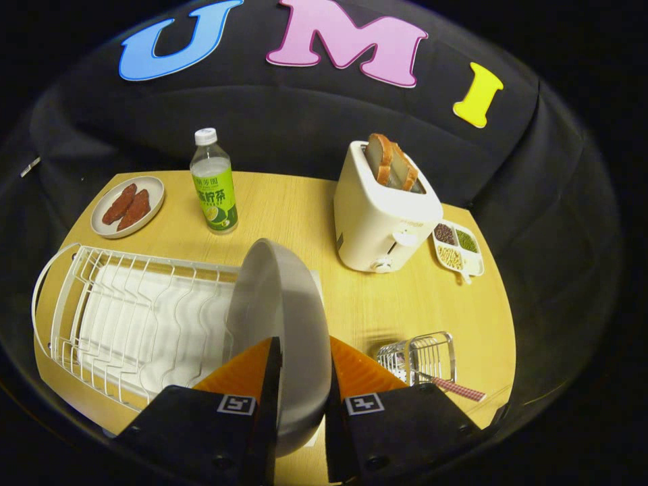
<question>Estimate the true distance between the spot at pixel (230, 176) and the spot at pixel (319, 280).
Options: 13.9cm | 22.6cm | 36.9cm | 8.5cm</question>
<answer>22.6cm</answer>
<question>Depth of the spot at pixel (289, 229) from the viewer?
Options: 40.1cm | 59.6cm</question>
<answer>40.1cm</answer>
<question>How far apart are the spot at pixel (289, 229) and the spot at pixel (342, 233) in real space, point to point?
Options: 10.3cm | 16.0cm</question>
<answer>10.3cm</answer>
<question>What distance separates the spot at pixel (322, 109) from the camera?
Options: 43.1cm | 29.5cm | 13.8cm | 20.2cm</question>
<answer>43.1cm</answer>
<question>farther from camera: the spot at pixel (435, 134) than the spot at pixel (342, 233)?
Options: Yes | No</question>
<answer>Yes</answer>
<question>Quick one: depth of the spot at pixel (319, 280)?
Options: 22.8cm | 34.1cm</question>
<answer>34.1cm</answer>
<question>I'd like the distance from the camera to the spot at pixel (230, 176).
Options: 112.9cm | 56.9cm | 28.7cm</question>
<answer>28.7cm</answer>
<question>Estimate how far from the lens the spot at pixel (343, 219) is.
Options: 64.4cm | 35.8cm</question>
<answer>35.8cm</answer>
